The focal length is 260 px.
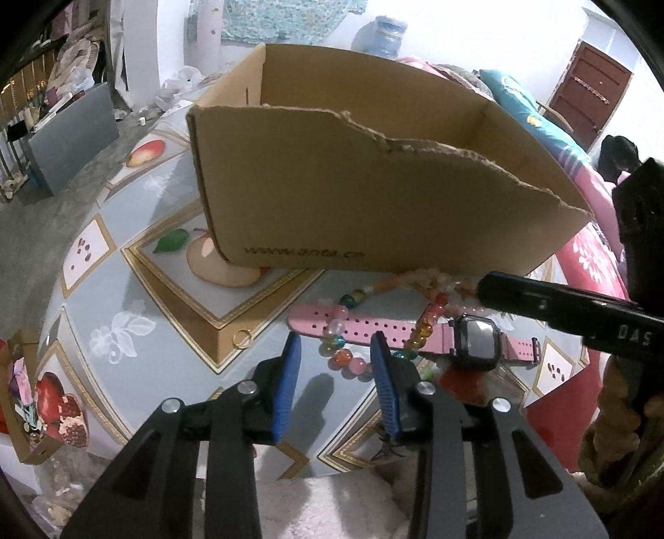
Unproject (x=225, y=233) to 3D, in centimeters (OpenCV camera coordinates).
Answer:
(-6.1, -2.7, 13.5)

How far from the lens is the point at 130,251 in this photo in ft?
0.51

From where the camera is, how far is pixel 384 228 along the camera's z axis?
141 millimetres

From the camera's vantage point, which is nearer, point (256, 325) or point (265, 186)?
point (265, 186)

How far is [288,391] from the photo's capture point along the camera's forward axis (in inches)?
3.45

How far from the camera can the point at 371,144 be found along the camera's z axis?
9.0 cm

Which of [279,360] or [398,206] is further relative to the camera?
[398,206]

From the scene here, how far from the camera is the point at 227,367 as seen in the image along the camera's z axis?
0.13 meters

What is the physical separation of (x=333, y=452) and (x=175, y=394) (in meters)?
0.10

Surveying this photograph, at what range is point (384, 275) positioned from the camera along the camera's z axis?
0.614 ft

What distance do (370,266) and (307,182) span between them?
8.7cm

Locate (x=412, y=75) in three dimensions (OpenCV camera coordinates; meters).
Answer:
(0.093, -0.236, 0.214)

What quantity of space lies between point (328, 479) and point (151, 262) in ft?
0.61

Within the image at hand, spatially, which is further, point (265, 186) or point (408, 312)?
point (408, 312)

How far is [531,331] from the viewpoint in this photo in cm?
19.0

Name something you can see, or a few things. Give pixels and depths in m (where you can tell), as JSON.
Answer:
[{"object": "little gold ring", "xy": [243, 338]}, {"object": "pink watch", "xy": [473, 342], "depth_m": 0.154}, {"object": "desk", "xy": [137, 290], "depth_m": 0.142}, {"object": "colourful bead bracelet", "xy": [347, 359]}]

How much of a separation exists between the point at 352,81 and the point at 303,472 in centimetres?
35.2

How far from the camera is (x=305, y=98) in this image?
239 mm
